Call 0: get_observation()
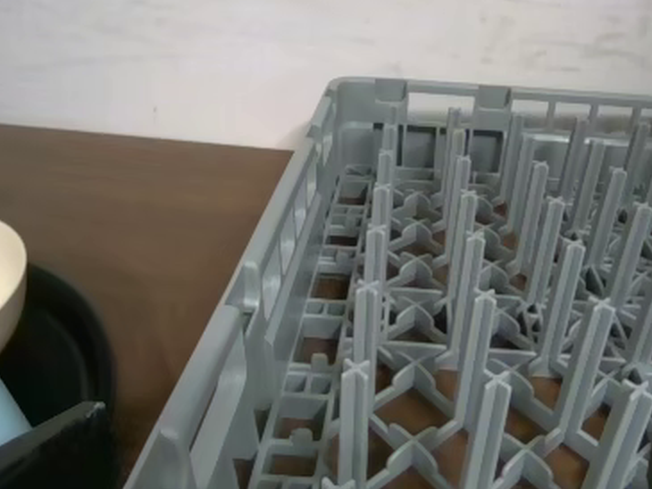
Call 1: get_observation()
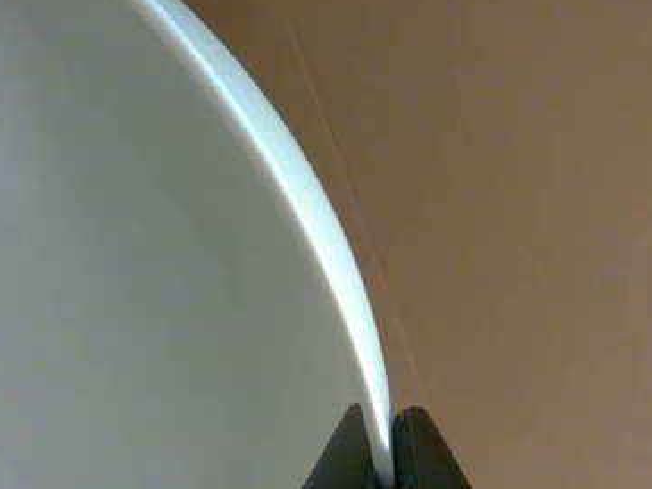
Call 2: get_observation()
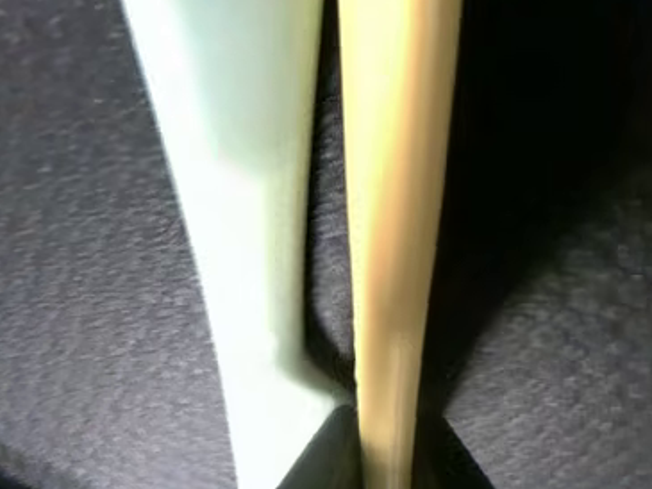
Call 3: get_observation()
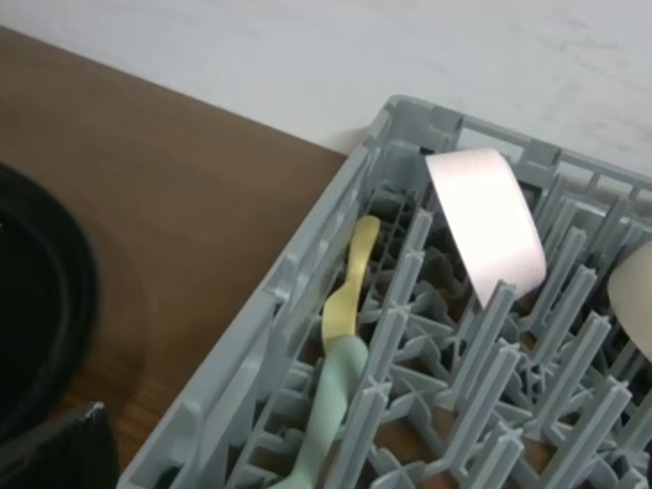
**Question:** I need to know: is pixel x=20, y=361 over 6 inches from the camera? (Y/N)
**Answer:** Y

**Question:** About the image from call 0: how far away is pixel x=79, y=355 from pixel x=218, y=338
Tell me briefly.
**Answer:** Roughly 6.7 inches.

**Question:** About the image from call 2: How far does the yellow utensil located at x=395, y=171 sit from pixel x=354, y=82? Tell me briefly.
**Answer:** The distance is about 0.4 inches.

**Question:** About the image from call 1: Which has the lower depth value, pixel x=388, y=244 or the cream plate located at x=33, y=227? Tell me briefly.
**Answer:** Looks like the cream plate located at x=33, y=227.

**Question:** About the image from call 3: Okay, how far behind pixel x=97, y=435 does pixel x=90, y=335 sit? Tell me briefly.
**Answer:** It's 9.2 inches farther away.

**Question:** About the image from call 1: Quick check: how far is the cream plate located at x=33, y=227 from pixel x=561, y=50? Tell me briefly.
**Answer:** They're about 12.3 inches apart.

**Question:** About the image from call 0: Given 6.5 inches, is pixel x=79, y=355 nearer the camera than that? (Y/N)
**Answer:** N

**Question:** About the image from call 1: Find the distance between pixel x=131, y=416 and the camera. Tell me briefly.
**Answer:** It's roughly 6.0 inches from the lens.

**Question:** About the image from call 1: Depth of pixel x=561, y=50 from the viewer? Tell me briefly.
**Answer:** About 13.4 inches from the camera.

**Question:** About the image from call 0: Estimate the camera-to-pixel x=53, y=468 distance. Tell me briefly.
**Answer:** About 3.2 inches from the camera.

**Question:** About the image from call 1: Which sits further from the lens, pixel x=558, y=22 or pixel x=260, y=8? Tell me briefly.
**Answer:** Probably pixel x=260, y=8.

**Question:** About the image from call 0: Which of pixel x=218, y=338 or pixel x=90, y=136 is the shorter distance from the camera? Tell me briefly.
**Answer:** Pixel x=218, y=338, it seems.

